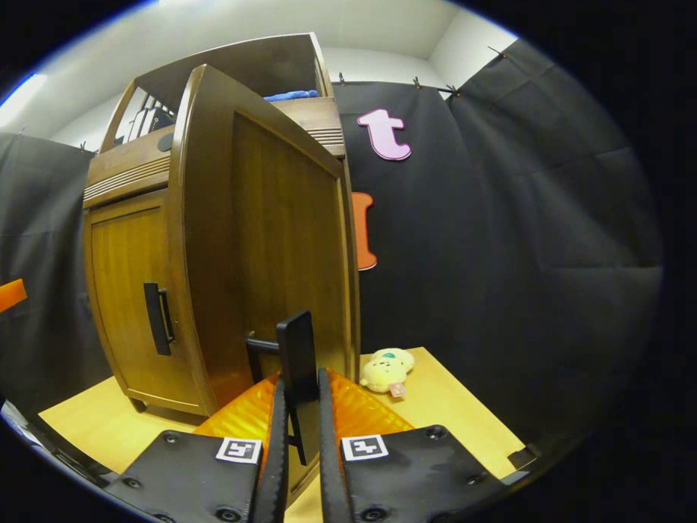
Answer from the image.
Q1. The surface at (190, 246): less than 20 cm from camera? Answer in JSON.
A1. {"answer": true}

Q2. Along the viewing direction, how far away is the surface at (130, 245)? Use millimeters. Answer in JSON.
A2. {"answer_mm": 304}

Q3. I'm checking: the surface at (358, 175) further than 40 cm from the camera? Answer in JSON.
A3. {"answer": true}

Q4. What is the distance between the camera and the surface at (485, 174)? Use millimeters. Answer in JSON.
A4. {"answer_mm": 865}

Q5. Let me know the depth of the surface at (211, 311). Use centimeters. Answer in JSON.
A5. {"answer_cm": 12.2}

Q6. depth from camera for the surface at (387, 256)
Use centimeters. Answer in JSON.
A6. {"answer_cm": 95.3}

